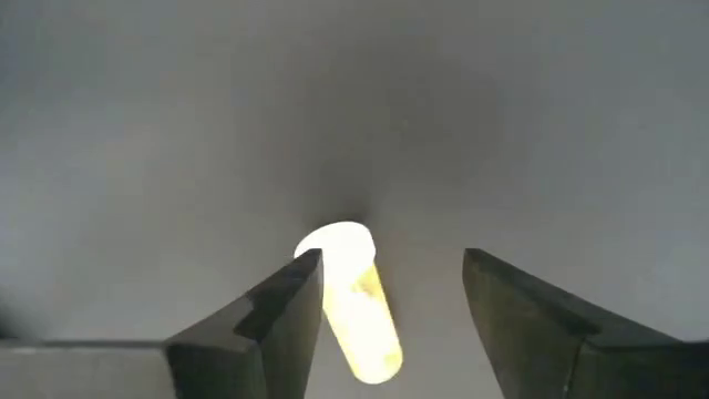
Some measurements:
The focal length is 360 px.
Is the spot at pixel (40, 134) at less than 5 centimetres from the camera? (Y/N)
N
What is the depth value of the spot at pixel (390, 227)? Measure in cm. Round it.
Roughly 14 centimetres.
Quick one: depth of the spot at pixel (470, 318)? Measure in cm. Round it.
16 centimetres, roughly.
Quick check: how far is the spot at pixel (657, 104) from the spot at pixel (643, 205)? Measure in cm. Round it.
I'd say 4 centimetres.
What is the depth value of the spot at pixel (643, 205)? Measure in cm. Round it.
Roughly 13 centimetres from the viewpoint.
